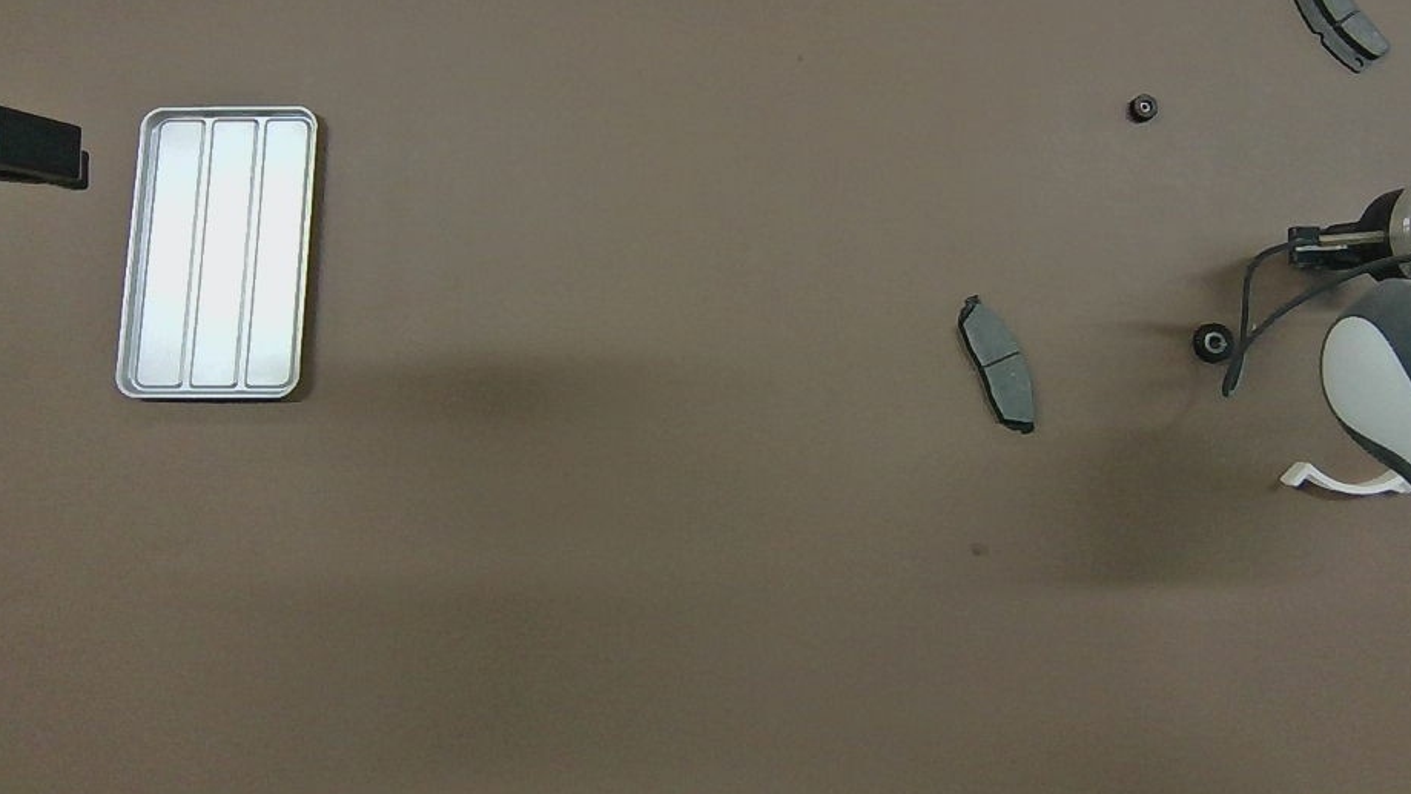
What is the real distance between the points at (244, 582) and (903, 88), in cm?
66.2
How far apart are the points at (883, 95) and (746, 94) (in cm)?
11.7
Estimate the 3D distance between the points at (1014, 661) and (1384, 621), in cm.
30.2
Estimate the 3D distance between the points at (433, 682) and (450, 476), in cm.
15.9
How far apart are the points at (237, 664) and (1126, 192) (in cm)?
80.7
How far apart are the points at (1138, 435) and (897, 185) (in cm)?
28.6
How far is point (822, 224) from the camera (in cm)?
88.6
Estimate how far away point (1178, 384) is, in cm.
86.5
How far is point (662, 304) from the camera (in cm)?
87.6
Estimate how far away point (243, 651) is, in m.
0.819
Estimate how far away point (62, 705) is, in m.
0.816
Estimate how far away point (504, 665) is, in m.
0.828
